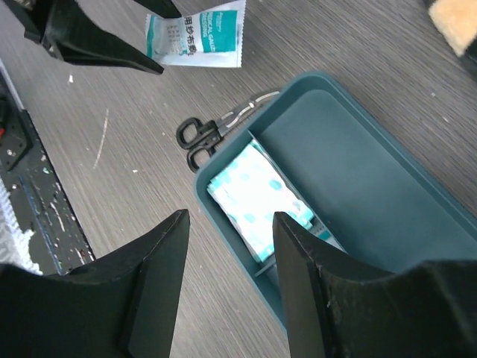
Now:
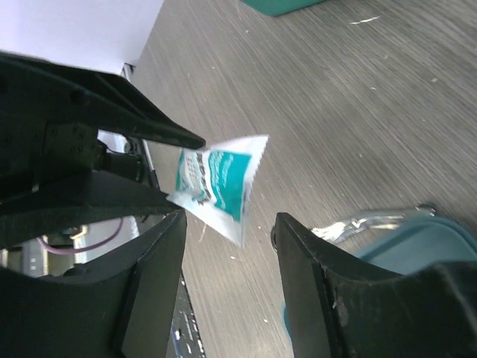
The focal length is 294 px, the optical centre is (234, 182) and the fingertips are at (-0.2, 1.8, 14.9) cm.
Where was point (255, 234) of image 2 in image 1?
[159, 141]
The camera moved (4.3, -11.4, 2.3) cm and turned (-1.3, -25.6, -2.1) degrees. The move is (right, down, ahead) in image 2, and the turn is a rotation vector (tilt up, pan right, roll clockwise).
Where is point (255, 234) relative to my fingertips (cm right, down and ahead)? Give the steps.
Same point in image 1: (159, 141)
Lens distortion: small
Corrected for the turn = (159, 141) rotated by (1.3, 25.6, 2.1) degrees = (294, 134)
Disparity in y = 134 - 234 = -100 px
Pixels from centre = 134 - 182 = -48 px
Depth = (focal length * move down - pixels from centre * move ahead) / disparity = (294 * (-11.4) - (-48) * 2.3) / (-100) = (-3351.6 - (-110.4)) / (-100) = -3241.2 / (-100) = 32.4 cm
Right of the camera = (x - centre x) * depth / focal length = (255 - 234) * 32.4 / 294 = 2.3 cm
Down from the camera = (y - centre y) * depth / focal length = (234 - 182) * 32.4 / 294 = 5.7 cm
Offset = (right, down, depth) - fingertips = (2.3, 5.7, 32.4) - (-0.2, 1.8, 14.9) = (2.5, 3.9, 17.5) cm
Between the fingers? no
